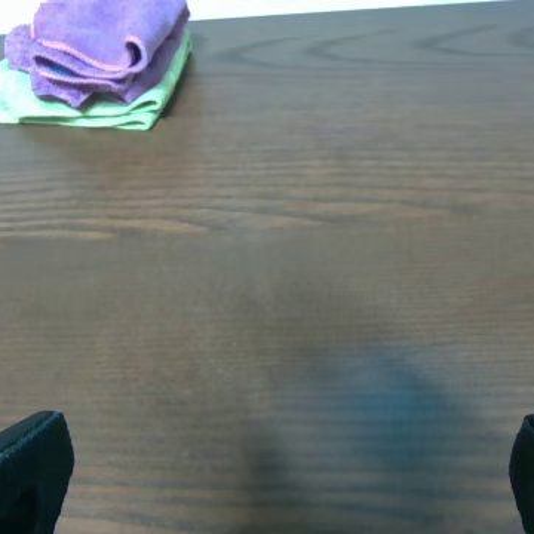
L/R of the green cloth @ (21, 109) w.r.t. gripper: left
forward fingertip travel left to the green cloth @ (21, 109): 0.35 m
